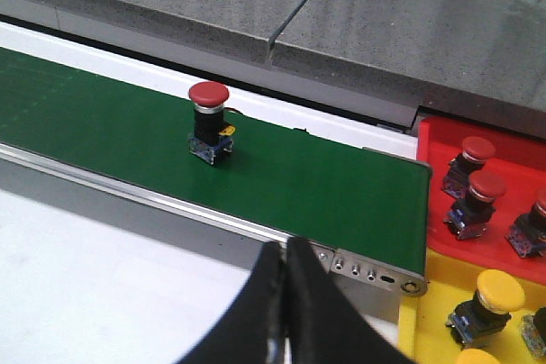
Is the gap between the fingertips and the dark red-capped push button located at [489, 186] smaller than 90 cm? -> Yes
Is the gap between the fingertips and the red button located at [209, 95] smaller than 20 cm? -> No
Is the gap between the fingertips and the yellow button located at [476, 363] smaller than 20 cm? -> No
